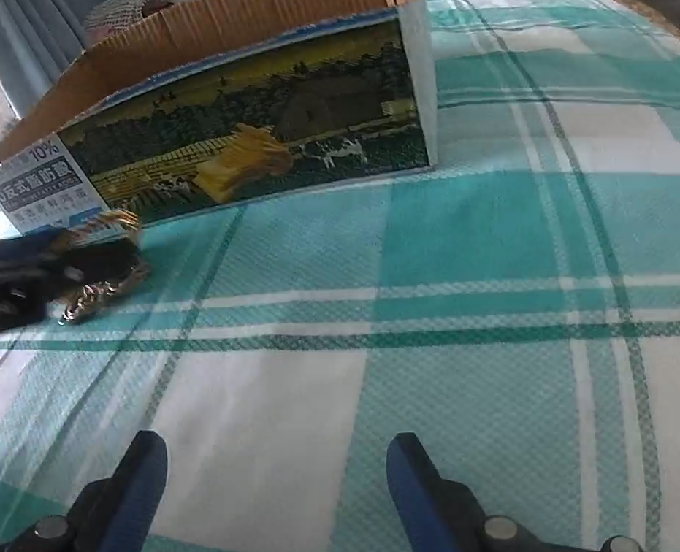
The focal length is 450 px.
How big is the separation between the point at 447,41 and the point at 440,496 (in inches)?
14.97

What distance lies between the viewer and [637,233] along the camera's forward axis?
165mm

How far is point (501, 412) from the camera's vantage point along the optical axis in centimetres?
12.9

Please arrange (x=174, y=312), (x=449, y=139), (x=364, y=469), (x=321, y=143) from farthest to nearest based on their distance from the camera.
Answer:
(x=449, y=139) → (x=321, y=143) → (x=174, y=312) → (x=364, y=469)

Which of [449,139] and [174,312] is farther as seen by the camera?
[449,139]

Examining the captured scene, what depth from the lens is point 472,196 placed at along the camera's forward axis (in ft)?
0.665

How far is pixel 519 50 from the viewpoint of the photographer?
318 mm

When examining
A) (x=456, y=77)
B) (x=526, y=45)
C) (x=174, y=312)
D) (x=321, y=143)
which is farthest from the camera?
(x=526, y=45)

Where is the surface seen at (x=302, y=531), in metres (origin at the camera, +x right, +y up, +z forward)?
(-0.009, -0.074, 0.115)

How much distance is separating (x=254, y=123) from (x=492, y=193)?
11.6cm

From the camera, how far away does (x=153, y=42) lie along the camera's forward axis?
342mm

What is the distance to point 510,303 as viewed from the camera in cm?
15.7

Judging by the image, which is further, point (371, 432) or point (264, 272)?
point (264, 272)

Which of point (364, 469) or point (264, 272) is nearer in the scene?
point (364, 469)

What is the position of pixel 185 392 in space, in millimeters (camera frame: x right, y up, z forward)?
(-59, -44, 160)

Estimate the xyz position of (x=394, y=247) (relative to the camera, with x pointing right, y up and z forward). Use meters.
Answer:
(0.023, 0.012, 0.190)

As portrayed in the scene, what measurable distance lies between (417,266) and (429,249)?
0.035ft

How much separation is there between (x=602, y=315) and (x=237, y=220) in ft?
0.589

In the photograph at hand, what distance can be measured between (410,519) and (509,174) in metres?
0.169

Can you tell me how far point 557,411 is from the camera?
0.407ft

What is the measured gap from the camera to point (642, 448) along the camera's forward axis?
0.351 ft

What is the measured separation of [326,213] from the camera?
217 mm

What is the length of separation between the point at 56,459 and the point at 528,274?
0.674 ft
